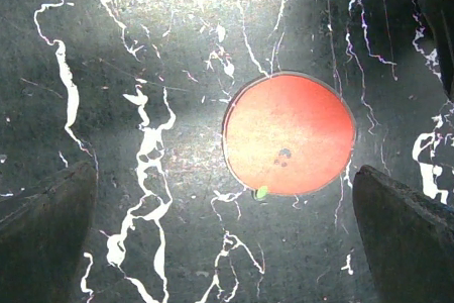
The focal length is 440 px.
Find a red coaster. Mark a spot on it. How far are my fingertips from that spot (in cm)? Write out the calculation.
Where the fingertips would meet: at (223, 170), depth: about 14.9 cm
Red coaster: at (289, 135), depth: about 27.9 cm
Forward = object depth - fingertip depth = 27.9 - 14.9 = 13.0 cm
Right of the fingertips: about 4.0 cm
Down from the fingertips: about -0.7 cm
Straight-line distance = sqrt(forward^2 + right^2 + down^2) = sqrt(13.0^2 + 4.0^2 + (-0.7)^2) = 13.6 cm
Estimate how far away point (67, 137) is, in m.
0.251
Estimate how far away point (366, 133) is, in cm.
29.2
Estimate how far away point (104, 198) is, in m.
0.262
